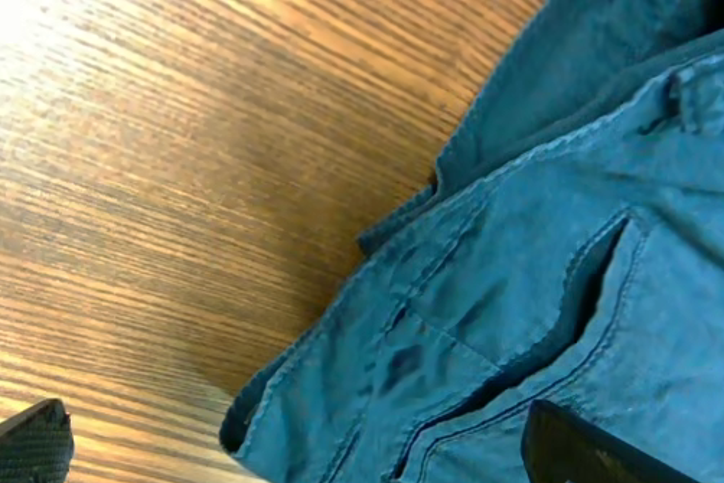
<question>Distance of the slit pocket at <596, 291> from the gripper fingertips, in inches? Format: JSON</question>
<answer>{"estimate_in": 6.3}</answer>
